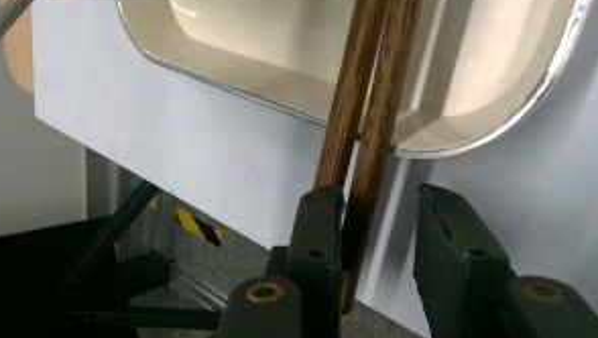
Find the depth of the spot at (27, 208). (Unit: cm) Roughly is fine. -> Approx. 128 cm
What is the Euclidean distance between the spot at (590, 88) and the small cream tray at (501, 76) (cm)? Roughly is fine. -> Approx. 2 cm
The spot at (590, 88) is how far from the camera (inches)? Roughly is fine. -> Approx. 4 in
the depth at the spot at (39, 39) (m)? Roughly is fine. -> Approx. 0.24 m
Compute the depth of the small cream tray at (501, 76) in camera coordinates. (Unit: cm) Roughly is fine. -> Approx. 10 cm
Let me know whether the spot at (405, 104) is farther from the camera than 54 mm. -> Yep
